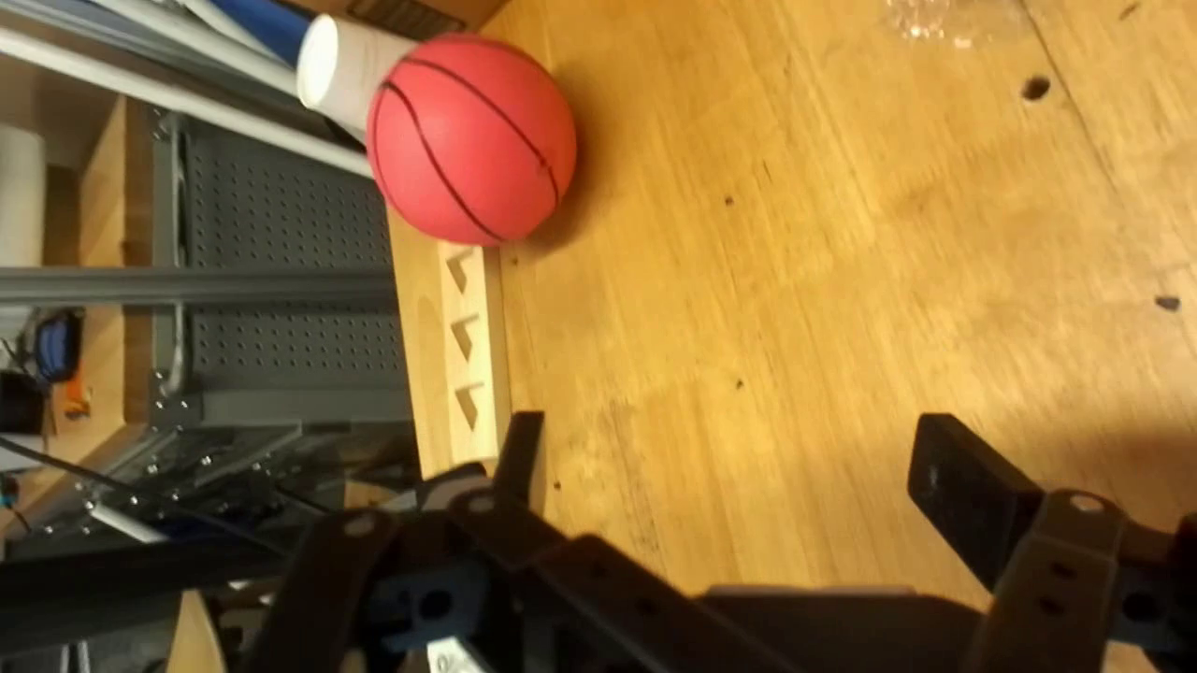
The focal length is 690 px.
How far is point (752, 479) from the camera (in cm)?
32.2
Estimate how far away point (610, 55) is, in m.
0.410
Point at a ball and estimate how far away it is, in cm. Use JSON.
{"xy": [471, 141], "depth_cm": 34.8}
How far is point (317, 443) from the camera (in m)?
1.230
